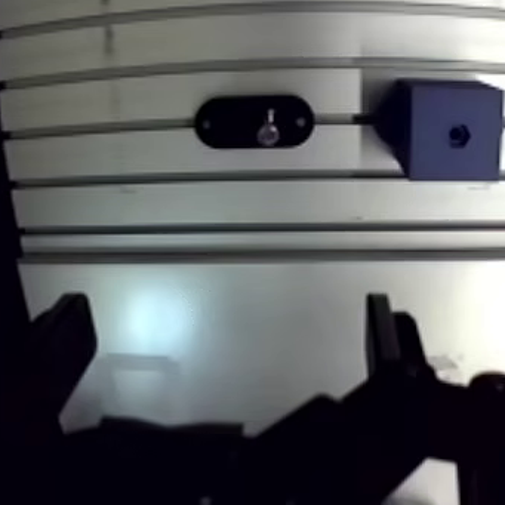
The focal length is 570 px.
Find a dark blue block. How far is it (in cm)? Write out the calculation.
Pixel: (439, 117)
Opposite edges: (439, 82), (439, 179)
Size in the image = 179 - 82 = 97 px
Physical size ~ 7.7 cm
Distance = focal length * physical size / size in the image = 570 * 7.7 / 97 = 45.2 cm
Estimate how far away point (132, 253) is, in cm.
53.1
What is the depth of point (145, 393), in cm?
57.9
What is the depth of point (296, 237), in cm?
53.3
